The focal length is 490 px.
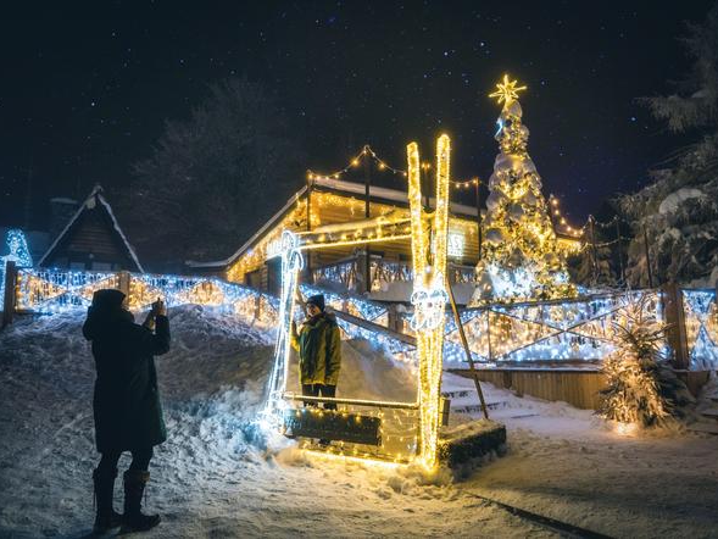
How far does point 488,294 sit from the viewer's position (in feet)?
47.0

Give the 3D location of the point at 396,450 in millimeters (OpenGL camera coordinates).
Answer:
(532, -2544, -6910)

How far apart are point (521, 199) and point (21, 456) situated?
1341 cm

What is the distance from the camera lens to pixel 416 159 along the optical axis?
6577 millimetres

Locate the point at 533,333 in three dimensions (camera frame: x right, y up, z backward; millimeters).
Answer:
(4314, -1581, -12151)

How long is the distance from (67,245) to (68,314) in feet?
43.2

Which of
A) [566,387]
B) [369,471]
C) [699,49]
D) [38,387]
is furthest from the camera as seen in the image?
[699,49]

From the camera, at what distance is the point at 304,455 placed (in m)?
6.58

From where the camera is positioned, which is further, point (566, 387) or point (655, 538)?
point (566, 387)

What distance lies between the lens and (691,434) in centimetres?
762

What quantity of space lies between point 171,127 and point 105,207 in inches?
516

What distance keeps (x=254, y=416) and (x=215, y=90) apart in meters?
33.7

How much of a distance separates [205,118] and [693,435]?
35011 millimetres

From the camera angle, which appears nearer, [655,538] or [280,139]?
[655,538]

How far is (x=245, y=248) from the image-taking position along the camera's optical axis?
26.4 m

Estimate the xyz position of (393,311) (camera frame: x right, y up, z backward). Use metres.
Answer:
(1.02, -1.26, -14.73)

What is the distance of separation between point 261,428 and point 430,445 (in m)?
2.61

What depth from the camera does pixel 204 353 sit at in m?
11.1

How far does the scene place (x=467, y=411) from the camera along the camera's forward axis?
9834 millimetres

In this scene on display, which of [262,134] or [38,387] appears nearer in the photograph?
[38,387]

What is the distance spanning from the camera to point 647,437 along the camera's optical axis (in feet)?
25.4

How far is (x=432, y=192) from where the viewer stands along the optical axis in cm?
3334

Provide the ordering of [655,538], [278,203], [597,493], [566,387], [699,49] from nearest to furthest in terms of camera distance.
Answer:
[655,538] → [597,493] → [566,387] → [699,49] → [278,203]
